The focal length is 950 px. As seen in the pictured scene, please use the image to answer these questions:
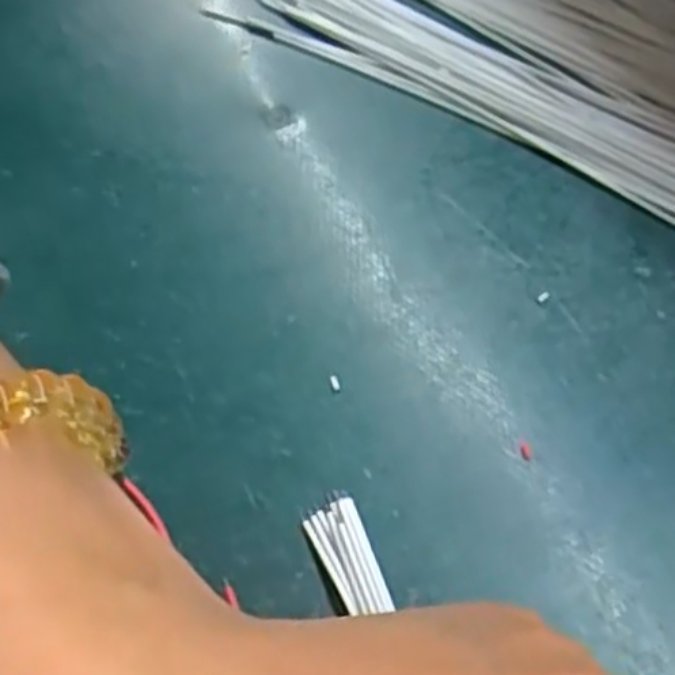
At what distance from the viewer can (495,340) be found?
218mm

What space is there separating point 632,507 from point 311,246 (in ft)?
0.314

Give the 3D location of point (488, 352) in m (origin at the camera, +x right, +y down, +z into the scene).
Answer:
(0.035, 0.003, 0.216)

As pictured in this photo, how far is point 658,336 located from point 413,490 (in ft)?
0.226

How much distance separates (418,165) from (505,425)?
7.6cm

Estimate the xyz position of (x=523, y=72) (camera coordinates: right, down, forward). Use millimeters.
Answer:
(52, -74, 260)

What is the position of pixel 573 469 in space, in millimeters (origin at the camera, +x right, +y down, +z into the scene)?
(51, 28, 202)

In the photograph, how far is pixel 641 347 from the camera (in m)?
0.216

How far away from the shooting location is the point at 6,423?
0.493ft

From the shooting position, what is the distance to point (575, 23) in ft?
0.873

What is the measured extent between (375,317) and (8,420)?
0.095 m

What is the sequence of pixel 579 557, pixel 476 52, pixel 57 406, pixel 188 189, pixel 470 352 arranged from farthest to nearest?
pixel 476 52, pixel 188 189, pixel 470 352, pixel 579 557, pixel 57 406

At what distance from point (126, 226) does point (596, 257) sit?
0.117 metres

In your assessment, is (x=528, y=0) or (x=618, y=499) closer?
(x=618, y=499)

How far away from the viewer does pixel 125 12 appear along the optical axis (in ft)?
0.915

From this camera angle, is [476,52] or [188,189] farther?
[476,52]

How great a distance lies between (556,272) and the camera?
0.227 m

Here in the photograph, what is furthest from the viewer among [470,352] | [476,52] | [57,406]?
[476,52]

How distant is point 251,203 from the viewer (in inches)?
9.37

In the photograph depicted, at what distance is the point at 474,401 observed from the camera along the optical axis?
210 mm

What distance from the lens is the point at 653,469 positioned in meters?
0.201

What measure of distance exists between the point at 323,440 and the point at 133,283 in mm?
62

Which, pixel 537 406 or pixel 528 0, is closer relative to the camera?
pixel 537 406
